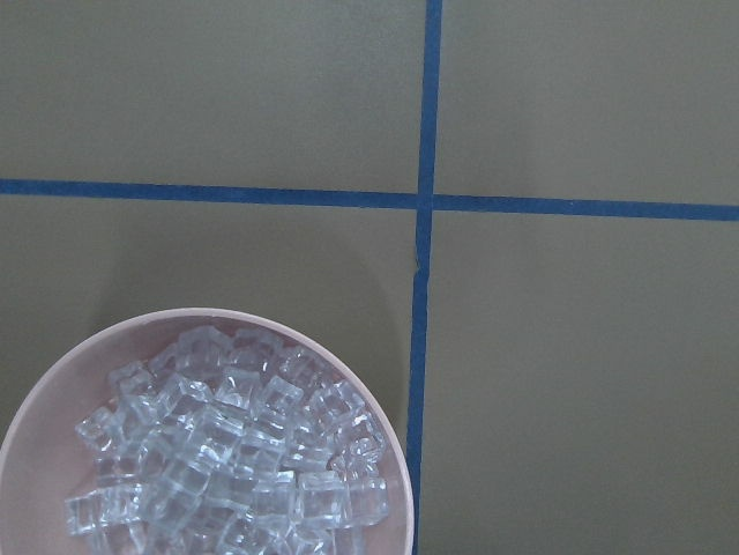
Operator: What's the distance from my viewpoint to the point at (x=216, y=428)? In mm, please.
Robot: That's 291 mm.
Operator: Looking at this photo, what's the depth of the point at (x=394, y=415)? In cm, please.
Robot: Looks like 34.7 cm.
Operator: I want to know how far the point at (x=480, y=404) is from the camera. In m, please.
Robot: The point at (x=480, y=404) sits about 0.347 m away.
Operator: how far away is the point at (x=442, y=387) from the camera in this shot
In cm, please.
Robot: Around 34.6 cm.
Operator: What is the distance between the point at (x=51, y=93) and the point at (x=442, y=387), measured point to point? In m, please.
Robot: Close to 0.316 m.
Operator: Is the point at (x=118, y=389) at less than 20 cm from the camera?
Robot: No
